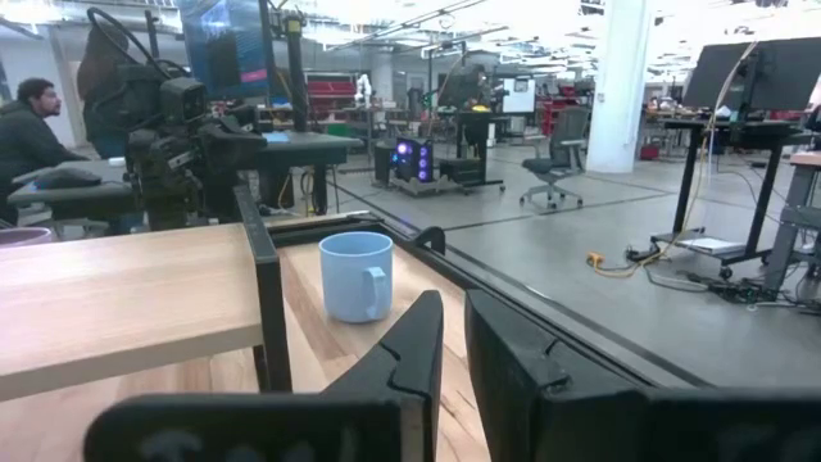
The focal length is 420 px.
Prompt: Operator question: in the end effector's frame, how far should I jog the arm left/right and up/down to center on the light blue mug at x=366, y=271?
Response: 60 mm left, 141 mm down

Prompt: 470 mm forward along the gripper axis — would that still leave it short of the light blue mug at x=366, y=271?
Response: no

